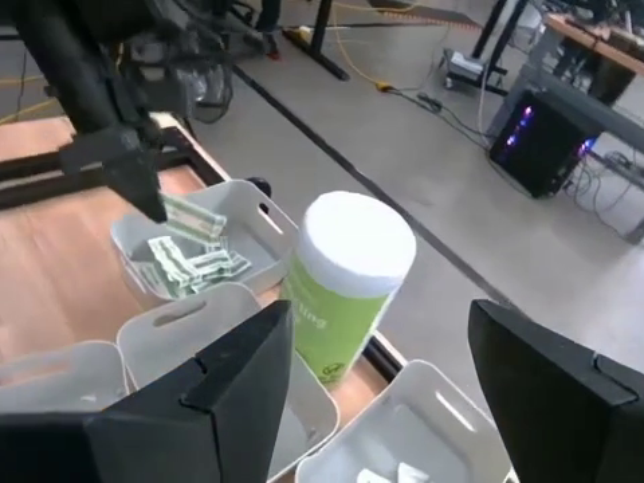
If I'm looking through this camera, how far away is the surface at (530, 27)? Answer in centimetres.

365.3 centimetres

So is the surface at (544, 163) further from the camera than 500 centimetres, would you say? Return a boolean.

false

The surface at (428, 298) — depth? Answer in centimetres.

181.7 centimetres

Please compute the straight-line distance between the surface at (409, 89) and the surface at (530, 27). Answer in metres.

1.387 metres

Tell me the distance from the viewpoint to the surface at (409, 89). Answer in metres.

3.286 metres

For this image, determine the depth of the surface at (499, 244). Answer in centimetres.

221.0 centimetres

